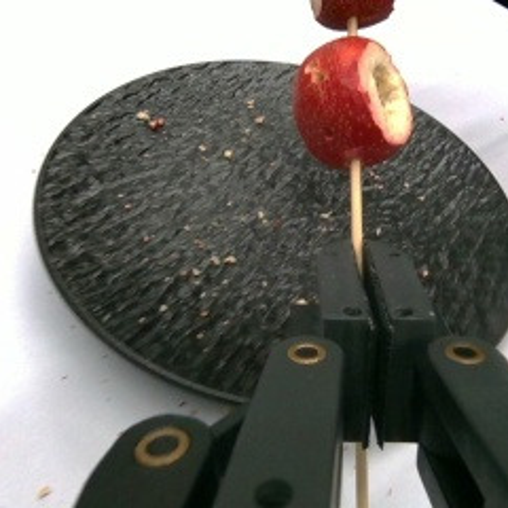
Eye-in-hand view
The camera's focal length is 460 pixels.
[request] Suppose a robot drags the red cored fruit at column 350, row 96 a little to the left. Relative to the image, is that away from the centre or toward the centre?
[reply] toward the centre
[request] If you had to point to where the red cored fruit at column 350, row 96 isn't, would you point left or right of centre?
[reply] left
